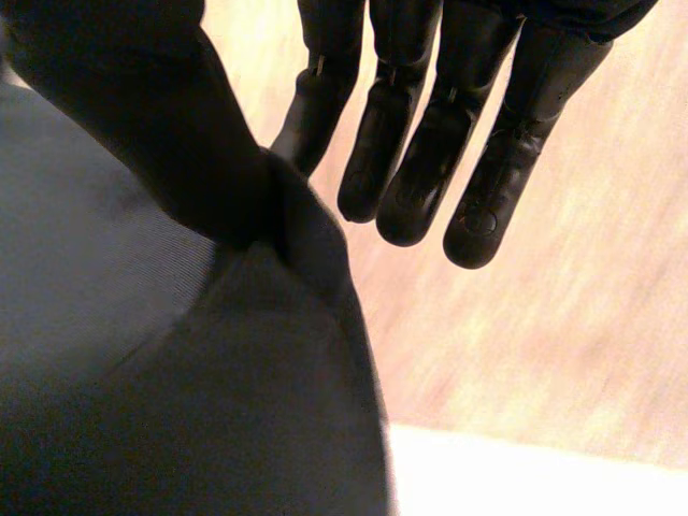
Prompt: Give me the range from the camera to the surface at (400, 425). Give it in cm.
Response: The camera is 60.3 cm from the surface at (400, 425).

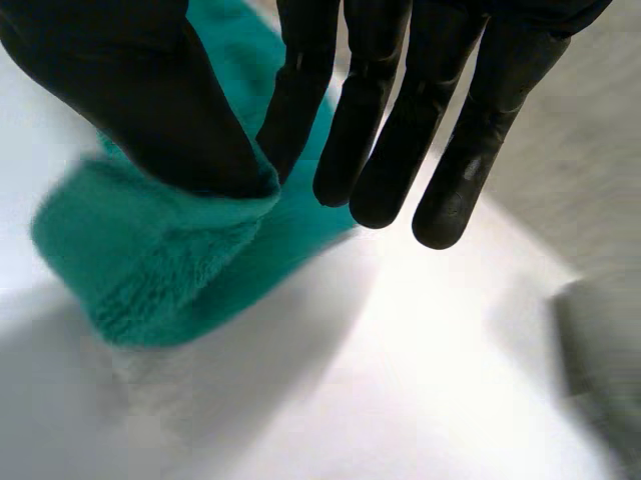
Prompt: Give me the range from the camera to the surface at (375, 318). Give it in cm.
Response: The camera is 23.0 cm from the surface at (375, 318).

